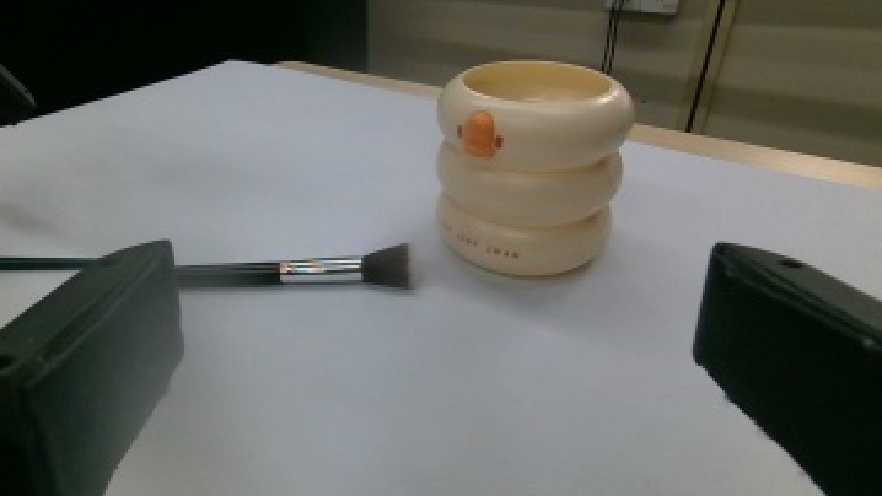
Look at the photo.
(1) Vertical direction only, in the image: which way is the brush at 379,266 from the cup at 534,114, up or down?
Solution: down
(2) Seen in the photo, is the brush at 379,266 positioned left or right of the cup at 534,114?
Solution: left
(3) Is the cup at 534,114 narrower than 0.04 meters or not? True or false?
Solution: False
